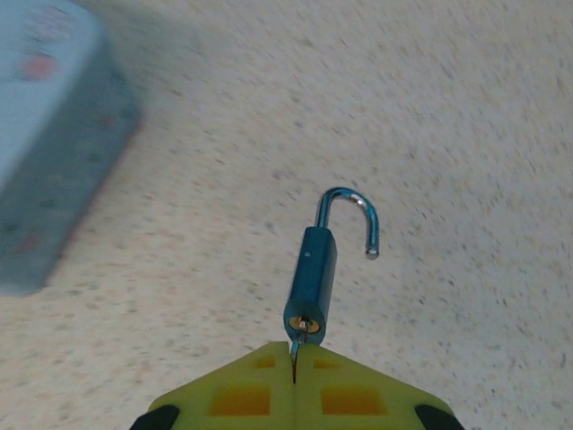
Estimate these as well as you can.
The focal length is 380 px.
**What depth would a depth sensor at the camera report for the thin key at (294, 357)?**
82 mm

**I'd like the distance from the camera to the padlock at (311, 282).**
86 mm

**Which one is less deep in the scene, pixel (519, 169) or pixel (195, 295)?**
Pixel (195, 295)

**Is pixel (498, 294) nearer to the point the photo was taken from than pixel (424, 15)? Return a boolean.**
True

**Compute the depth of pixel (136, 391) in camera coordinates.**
193 mm

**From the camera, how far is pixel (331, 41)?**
259 mm

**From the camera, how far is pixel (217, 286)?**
211 mm

